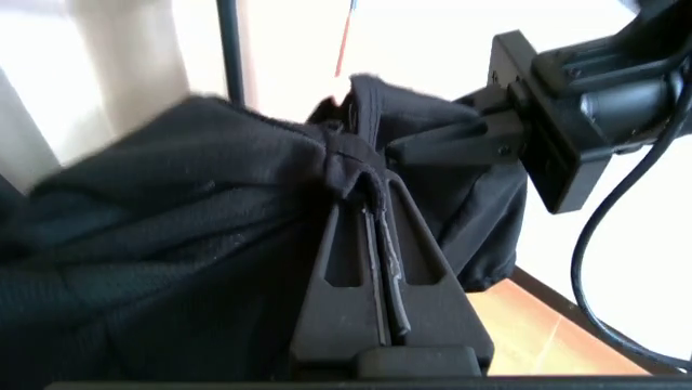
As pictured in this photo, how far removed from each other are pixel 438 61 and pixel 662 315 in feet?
3.604

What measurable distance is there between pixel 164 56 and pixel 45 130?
7.14 inches

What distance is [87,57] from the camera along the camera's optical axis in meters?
0.440

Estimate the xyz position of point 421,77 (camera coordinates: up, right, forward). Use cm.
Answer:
(34.9, 23.3, 104.8)

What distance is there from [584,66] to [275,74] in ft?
1.835

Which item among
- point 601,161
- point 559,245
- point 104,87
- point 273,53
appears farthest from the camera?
point 559,245

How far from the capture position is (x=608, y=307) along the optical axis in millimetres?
1260

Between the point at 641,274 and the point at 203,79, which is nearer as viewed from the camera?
the point at 203,79

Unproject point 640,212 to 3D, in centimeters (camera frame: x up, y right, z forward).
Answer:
(-5.6, 91.5, 107.3)

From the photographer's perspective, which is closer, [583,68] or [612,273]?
[583,68]

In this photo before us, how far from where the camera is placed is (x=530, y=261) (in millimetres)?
1425

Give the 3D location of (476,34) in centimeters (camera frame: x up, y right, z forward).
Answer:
(51.2, 42.6, 112.0)

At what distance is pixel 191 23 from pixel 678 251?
139.1 centimetres

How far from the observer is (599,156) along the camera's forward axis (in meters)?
0.226

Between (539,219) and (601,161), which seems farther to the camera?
(539,219)

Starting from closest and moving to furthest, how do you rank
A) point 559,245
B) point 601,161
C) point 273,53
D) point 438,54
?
point 601,161 < point 273,53 < point 438,54 < point 559,245

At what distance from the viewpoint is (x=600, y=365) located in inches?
48.12

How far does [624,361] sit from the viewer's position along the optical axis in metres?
1.229

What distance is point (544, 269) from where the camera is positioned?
54.74 inches

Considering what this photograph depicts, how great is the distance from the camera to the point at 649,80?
0.795ft

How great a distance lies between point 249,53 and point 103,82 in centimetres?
26.2

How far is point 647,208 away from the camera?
3.467ft

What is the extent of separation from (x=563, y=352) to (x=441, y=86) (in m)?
1.041
